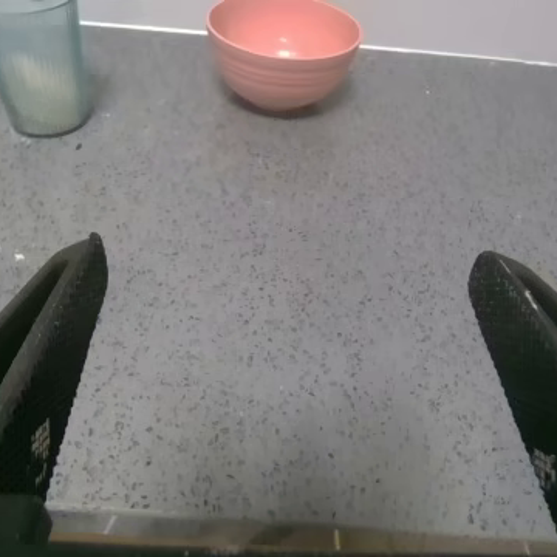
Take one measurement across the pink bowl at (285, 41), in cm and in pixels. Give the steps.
Actual span ≈ 12.2 cm
Opposite edges: (215, 55), (353, 55)
Span in pixels = 353 - 215 = 138 px
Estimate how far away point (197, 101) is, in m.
0.50
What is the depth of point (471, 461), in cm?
27.0
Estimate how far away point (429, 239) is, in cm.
38.7
